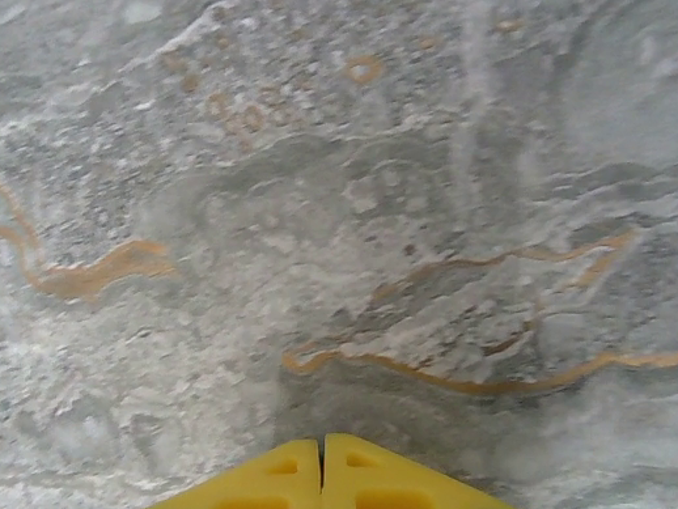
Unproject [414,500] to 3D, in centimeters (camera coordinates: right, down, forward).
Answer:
(1.0, 3.4, 7.0)

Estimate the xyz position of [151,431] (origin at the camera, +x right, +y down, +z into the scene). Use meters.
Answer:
(-0.038, 0.036, 0.101)

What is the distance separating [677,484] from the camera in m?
0.086

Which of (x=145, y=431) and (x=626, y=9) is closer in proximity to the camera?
(x=626, y=9)

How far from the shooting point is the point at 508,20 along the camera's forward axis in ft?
0.272

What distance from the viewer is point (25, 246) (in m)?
0.102

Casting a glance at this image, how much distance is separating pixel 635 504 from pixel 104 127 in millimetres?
117

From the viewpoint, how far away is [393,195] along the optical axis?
0.089 metres

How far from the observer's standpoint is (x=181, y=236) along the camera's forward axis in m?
0.096

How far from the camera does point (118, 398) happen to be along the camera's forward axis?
0.333 ft

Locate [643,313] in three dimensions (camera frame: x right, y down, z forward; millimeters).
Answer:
(49, 10, 84)

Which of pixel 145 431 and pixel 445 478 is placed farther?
pixel 145 431

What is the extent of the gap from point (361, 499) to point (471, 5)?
77 mm

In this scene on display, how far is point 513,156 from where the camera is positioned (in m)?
0.085

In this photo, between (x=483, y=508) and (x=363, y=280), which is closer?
(x=483, y=508)

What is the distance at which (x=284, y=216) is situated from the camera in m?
0.092

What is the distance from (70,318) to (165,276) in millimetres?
24

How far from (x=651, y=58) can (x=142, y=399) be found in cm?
10.8

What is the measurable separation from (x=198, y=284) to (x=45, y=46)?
5.5 centimetres

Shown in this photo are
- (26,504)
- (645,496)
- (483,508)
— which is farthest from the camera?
(26,504)

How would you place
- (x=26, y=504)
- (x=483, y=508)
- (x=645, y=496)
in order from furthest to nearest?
(x=26, y=504) > (x=645, y=496) > (x=483, y=508)

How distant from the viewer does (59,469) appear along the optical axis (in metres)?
0.106

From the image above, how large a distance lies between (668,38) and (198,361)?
9.5cm
